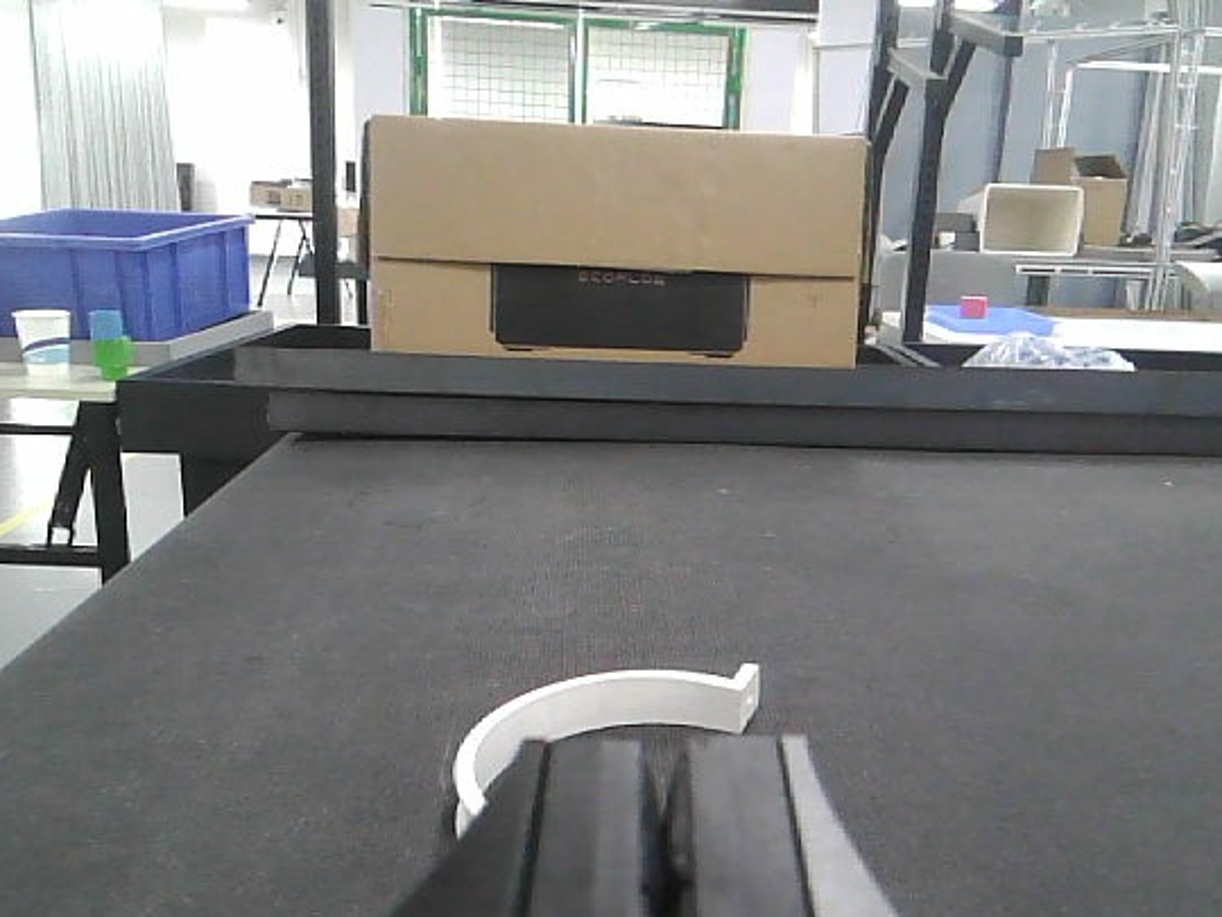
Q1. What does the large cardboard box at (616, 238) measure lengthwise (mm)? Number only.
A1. 474

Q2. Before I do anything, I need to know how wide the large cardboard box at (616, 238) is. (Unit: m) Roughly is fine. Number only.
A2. 0.22

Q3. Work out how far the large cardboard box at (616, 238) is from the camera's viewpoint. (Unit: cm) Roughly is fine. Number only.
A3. 106

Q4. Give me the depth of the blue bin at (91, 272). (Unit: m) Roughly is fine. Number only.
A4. 1.51

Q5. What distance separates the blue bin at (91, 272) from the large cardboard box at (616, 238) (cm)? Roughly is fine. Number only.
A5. 84

